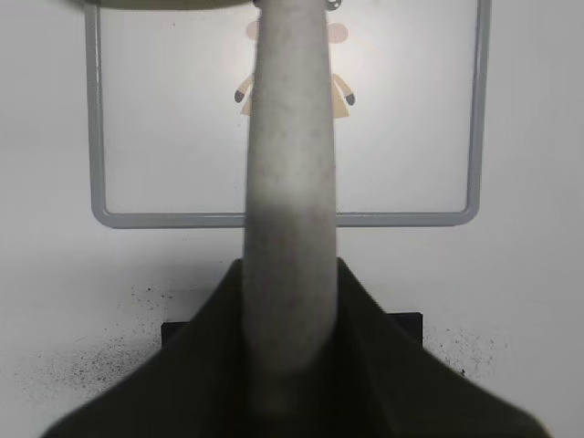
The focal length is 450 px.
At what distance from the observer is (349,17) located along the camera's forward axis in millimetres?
247

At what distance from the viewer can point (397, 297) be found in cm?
27.2

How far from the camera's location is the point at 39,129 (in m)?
0.252

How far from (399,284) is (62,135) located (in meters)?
0.213

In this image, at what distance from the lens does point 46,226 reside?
0.258 meters

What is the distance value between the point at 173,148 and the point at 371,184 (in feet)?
0.375

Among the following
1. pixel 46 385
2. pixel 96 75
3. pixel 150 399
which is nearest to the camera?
pixel 150 399

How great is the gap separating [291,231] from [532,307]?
0.800ft

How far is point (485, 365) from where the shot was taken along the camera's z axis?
0.279 metres

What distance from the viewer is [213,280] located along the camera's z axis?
26.6cm

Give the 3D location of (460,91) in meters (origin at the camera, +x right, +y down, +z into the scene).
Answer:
(0.094, -0.063, 0.255)

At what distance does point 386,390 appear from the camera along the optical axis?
0.209 feet

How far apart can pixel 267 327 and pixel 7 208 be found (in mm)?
230

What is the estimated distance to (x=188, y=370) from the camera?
7.0cm

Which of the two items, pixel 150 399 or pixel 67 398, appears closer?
pixel 150 399

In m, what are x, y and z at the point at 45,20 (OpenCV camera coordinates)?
(-0.135, -0.099, 0.246)

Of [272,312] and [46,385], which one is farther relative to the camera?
[46,385]

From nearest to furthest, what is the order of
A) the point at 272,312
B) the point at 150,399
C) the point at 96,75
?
the point at 150,399 < the point at 272,312 < the point at 96,75

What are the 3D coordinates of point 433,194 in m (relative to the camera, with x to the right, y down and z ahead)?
(0.081, -0.004, 0.260)

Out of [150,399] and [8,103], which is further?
[8,103]

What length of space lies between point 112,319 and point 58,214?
6.8 centimetres

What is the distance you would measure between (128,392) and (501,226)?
25.3cm

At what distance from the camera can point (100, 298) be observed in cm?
26.5
